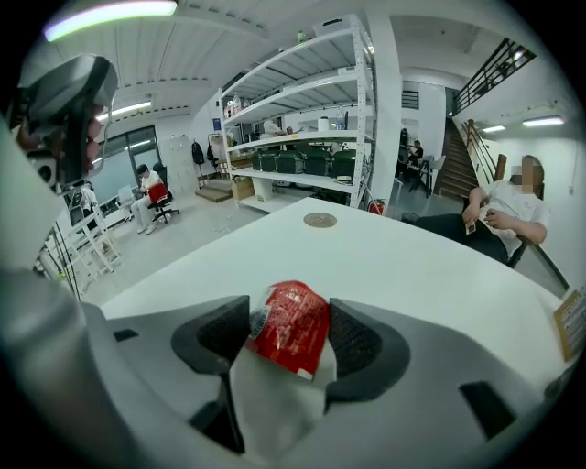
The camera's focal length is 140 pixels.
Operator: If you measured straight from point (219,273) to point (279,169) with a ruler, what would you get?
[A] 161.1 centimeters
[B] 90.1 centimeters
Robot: [A] 161.1 centimeters
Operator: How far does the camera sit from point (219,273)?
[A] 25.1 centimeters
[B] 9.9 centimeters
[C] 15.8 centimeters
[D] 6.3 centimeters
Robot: [C] 15.8 centimeters
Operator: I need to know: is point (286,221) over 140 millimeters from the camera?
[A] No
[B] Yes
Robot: [B] Yes
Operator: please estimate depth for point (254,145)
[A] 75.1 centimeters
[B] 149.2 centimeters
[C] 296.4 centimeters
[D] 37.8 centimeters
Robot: [B] 149.2 centimeters
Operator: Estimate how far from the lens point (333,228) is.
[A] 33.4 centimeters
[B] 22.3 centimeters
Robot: [B] 22.3 centimeters
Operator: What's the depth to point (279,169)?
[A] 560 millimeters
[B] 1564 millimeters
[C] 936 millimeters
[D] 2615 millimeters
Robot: [B] 1564 millimeters
